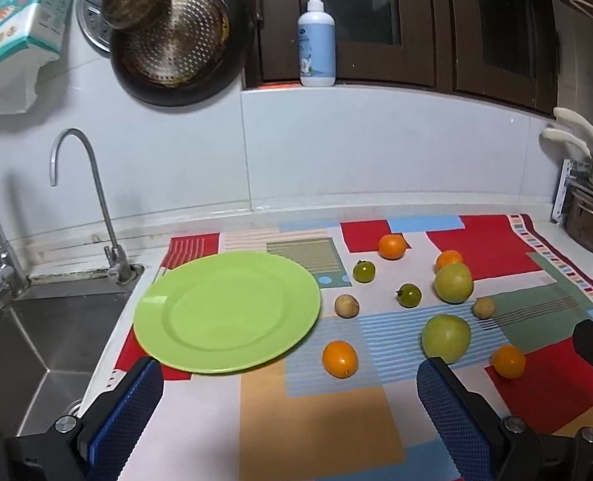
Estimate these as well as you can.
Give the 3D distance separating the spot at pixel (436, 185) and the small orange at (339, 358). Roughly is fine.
~43 cm.
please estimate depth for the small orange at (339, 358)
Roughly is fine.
~26 cm.
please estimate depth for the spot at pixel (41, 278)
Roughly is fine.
~46 cm.
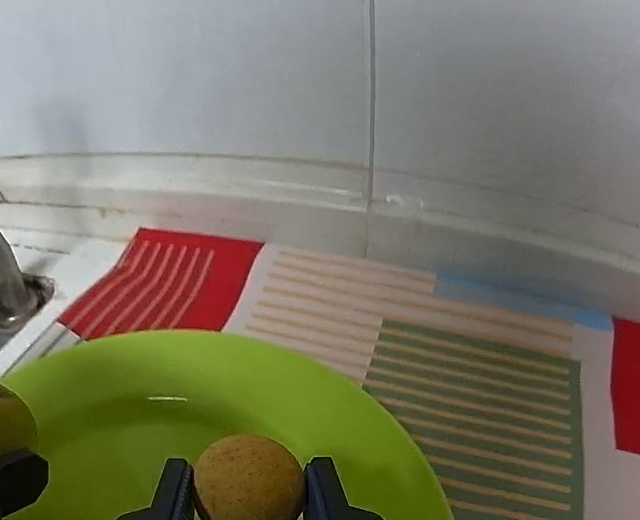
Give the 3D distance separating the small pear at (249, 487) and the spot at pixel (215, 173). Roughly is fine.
~23 cm.
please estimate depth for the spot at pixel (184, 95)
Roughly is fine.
~28 cm.
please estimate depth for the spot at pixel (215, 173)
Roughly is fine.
~30 cm.
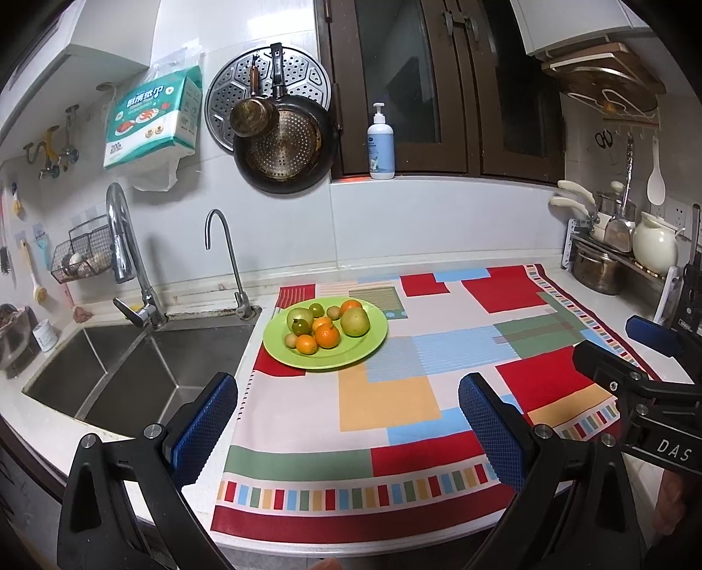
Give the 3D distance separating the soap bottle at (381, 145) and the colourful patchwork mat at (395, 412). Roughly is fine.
~54 cm.
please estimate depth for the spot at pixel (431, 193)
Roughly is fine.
~59 cm.
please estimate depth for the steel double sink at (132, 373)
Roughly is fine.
~44 cm.
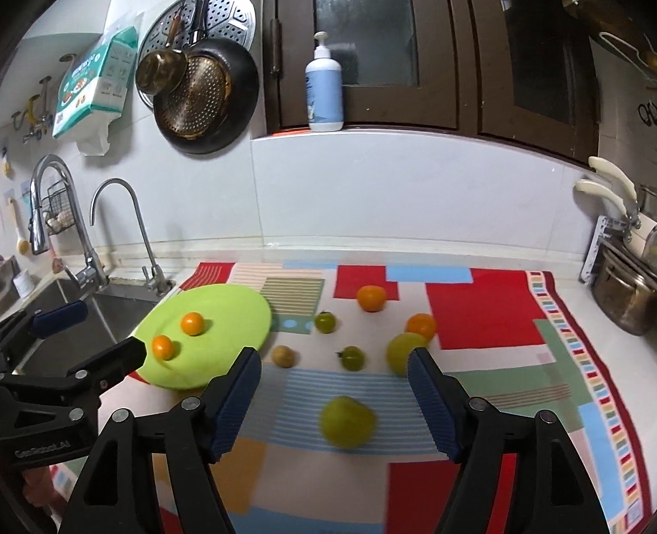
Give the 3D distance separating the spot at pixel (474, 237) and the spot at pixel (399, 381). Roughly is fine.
~32 cm.
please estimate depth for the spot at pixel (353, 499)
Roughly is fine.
~15 cm.
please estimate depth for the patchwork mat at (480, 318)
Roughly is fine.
~34 cm.
